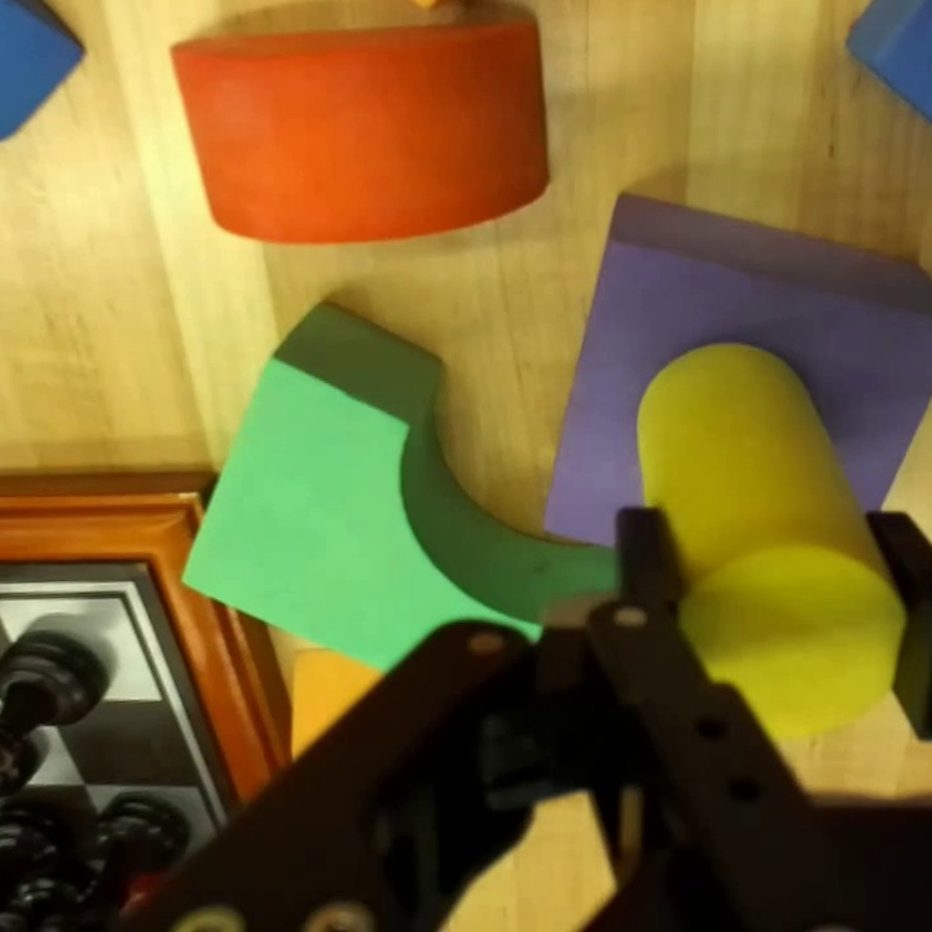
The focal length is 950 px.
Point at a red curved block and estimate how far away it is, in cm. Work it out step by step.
Position in the image: (368, 131)
Edge pixels: (194, 144), (544, 124)
Span in pixels = √((544 − 194)² + (144 − 124)²) = 351 px
Actual span ≈ 7.4 cm
Depth = focal length × actual span / span in pixels = 950 × 7.4 / 351 = 20.0 cm
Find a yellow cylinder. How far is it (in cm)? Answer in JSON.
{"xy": [794, 612], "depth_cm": 14.2}
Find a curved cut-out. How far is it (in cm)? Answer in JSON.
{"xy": [351, 548], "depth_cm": 23.8}
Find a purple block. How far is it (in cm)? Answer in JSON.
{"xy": [713, 280], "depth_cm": 19.6}
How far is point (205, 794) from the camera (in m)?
0.320
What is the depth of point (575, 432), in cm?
21.4
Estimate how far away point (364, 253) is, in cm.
24.0
